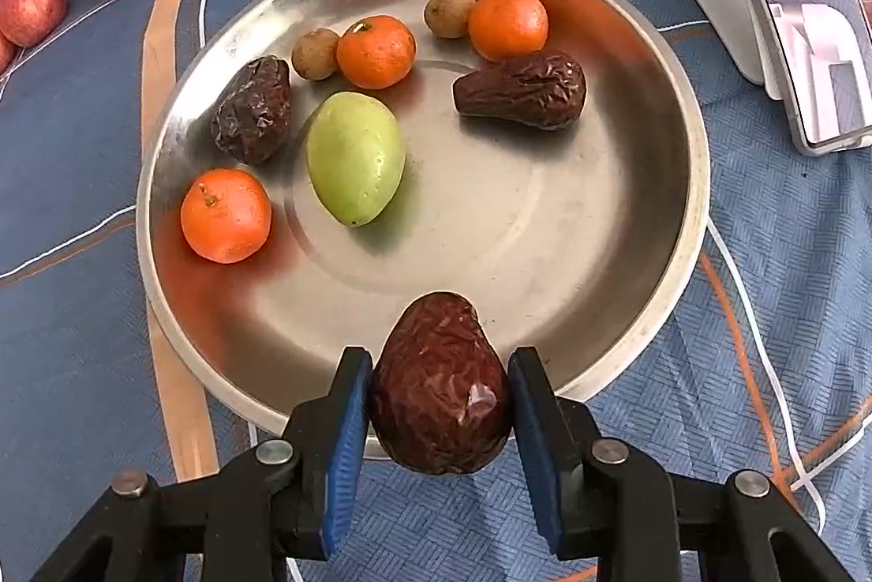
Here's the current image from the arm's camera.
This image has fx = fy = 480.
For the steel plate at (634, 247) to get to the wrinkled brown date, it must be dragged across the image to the left.
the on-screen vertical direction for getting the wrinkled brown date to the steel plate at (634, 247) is up
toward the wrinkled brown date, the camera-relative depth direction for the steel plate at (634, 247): closer
